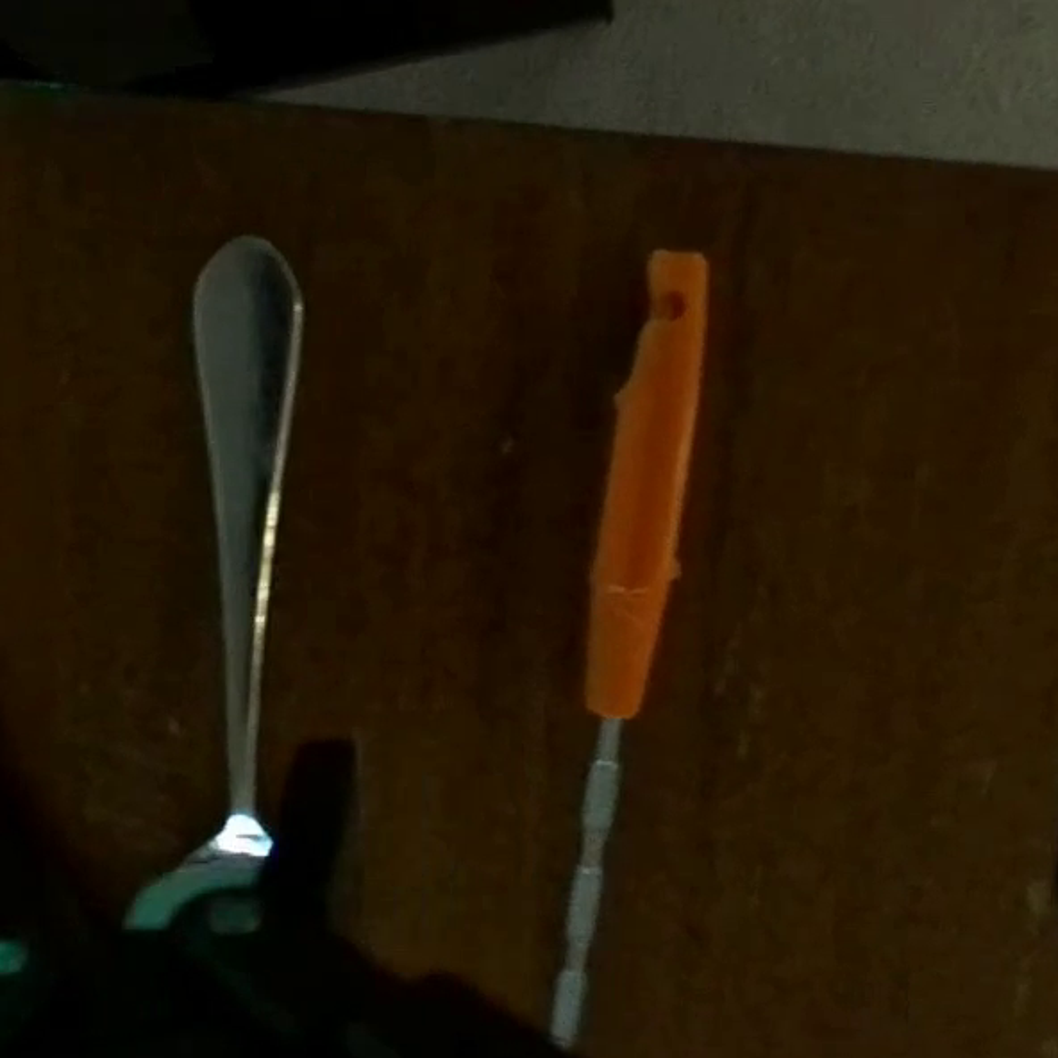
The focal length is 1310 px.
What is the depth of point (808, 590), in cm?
30.8
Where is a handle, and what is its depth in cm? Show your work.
Location: (637, 565)
Opposite edges: (614, 717), (679, 253)
Span in the image = sqrt((679 - 614)**2 + (717 - 253)**2) = 469 px
Actual span ~ 10.3 cm
Depth = focal length * actual span / span in the image = 1310 * 10.3 / 469 = 28.8 cm
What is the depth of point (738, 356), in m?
0.297
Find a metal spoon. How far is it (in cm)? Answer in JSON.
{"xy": [247, 310], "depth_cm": 29.1}
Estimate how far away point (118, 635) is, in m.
0.305
